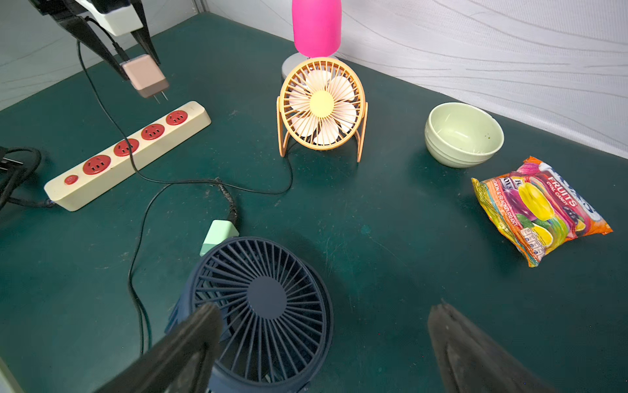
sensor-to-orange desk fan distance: 35 cm.
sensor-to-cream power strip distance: 34 cm.
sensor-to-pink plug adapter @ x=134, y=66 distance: 30 cm.
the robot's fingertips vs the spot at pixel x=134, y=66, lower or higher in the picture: Lower.
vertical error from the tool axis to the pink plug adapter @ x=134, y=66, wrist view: Up: 10 cm.
